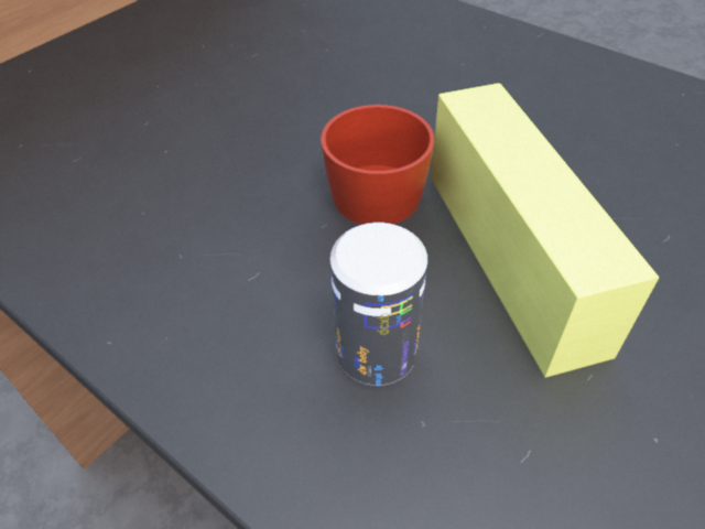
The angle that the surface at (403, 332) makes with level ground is 90°.
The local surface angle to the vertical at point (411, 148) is 7°.
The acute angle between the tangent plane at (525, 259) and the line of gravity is 0°.
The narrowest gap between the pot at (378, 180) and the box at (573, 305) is 0.01 m.
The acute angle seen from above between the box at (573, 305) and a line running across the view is 74°.
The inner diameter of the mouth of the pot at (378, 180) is 0.10 m.
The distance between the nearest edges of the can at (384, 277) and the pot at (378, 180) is 0.11 m.
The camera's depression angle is 48°.
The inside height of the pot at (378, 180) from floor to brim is 0.07 m.
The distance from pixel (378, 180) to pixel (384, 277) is 0.17 m.
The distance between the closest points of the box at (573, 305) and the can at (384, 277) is 0.09 m.
